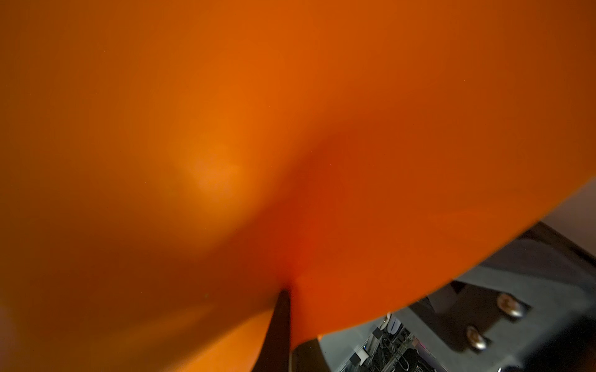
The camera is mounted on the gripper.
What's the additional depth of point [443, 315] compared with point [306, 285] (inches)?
approx. 1.0 inches
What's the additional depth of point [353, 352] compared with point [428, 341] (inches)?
approx. 24.2 inches
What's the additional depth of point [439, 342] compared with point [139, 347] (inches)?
approx. 0.9 inches
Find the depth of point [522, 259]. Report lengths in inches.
approx. 3.1 inches
